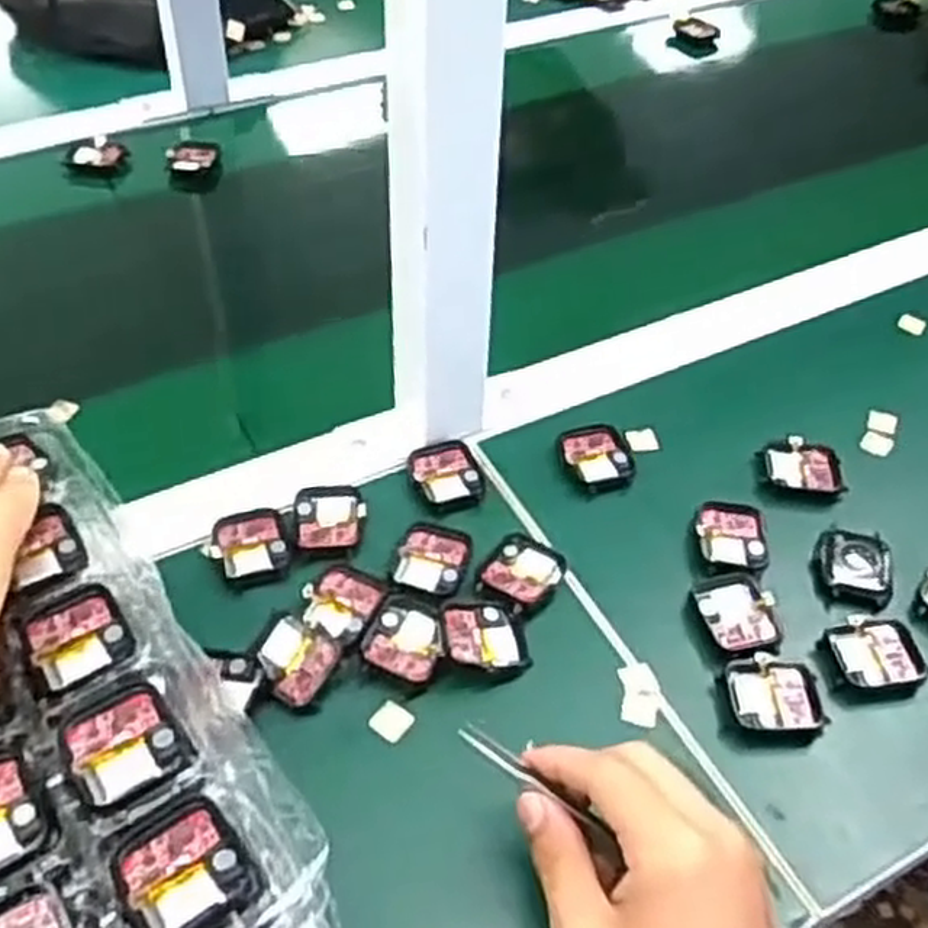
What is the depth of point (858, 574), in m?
0.55
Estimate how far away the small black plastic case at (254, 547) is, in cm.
54.5
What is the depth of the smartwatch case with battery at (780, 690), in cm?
49.5
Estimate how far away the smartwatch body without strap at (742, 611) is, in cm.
52.6
